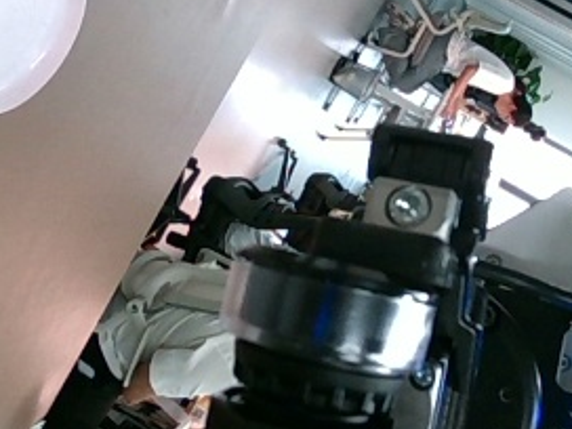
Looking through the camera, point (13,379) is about 135.1 centimetres away.
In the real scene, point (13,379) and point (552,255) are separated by 122.3 centimetres, point to point.
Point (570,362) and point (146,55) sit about 97.9 centimetres from each other.
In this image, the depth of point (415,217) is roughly 21.5 centimetres.
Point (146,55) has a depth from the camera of 115.3 centimetres.
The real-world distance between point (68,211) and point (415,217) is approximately 103.9 centimetres.
